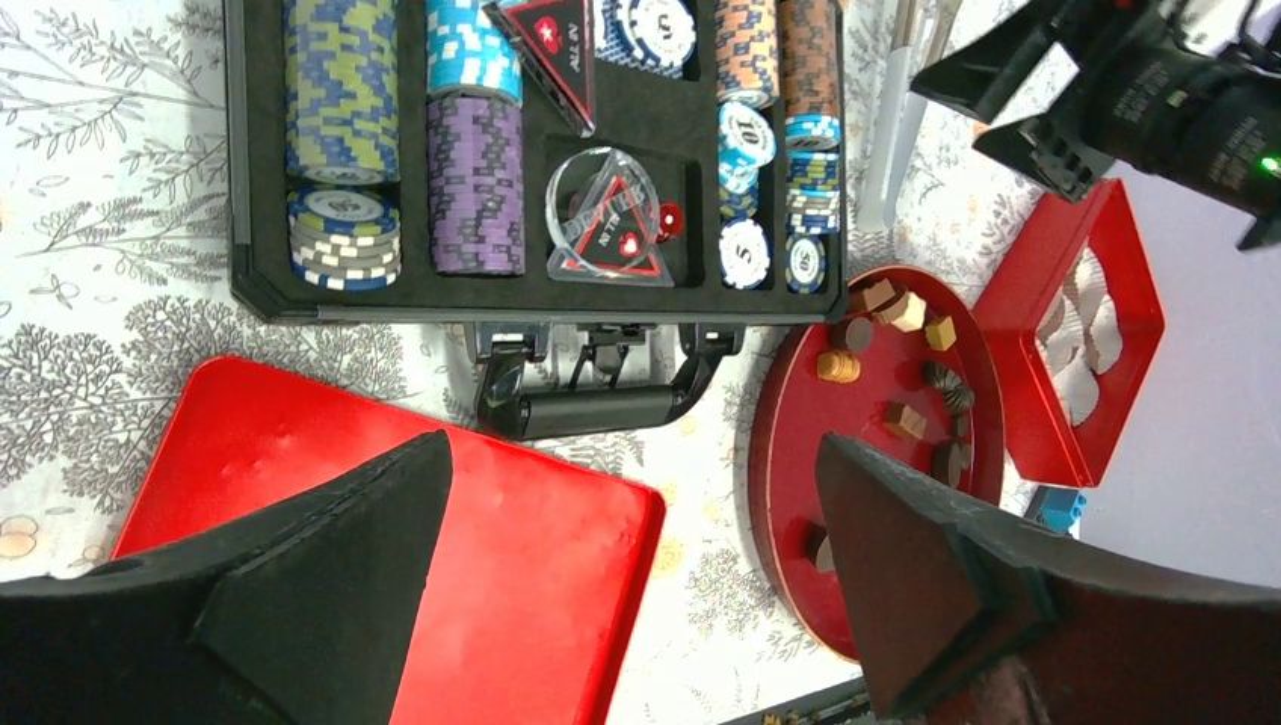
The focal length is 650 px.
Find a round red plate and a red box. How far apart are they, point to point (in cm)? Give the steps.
Round red plate: at (807, 408), depth: about 46.5 cm
Red box: at (1061, 453), depth: about 59.4 cm
Difference in the image plane: about 27.3 cm
Depth difference = 59.4 - 46.5 = 12.9 cm
Total distance = sqrt(difference in the image plane^2 + depth difference^2) = sqrt(27.3^2 + 12.9^2) = 30.2 cm
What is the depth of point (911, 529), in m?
0.099
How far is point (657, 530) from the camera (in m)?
0.384
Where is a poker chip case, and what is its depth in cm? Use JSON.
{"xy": [656, 112], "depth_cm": 32.6}
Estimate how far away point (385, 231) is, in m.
0.247
